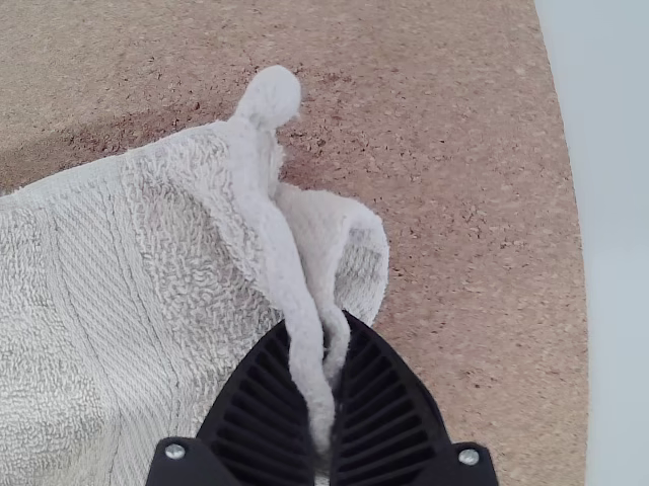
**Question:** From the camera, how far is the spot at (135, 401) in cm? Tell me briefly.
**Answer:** Depth: 12.6 cm.

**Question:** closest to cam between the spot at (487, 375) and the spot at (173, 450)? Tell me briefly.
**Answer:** The spot at (173, 450) is closer.

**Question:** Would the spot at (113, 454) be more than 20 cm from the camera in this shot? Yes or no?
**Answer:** No.

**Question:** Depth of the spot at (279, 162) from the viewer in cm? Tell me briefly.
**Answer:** 13.2 cm, roughly.

